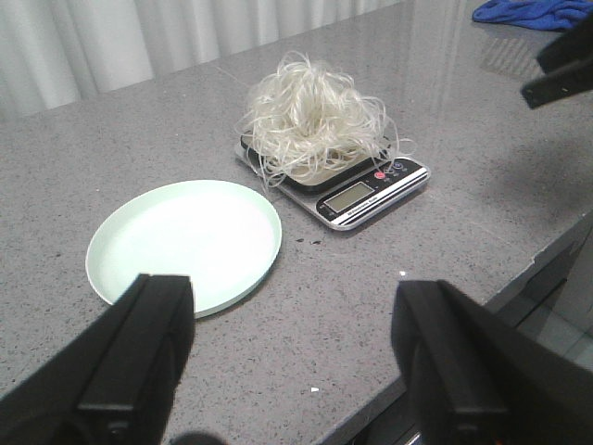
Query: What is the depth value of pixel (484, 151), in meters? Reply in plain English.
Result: Pixel (484, 151) is at a depth of 0.567 m.
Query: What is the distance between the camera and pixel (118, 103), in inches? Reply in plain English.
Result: The camera sees pixel (118, 103) at a depth of 28.2 in.
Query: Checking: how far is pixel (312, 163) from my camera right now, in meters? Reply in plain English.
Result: Pixel (312, 163) appears at a camera distance of 0.496 m.
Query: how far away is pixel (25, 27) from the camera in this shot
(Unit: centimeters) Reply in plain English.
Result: Pixel (25, 27) appears at a camera distance of 64.1 cm.
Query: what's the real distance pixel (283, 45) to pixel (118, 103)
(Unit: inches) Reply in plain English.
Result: The real-world distance between pixel (283, 45) and pixel (118, 103) is approximately 13.2 in.
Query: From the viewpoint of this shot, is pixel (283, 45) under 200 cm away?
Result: Yes
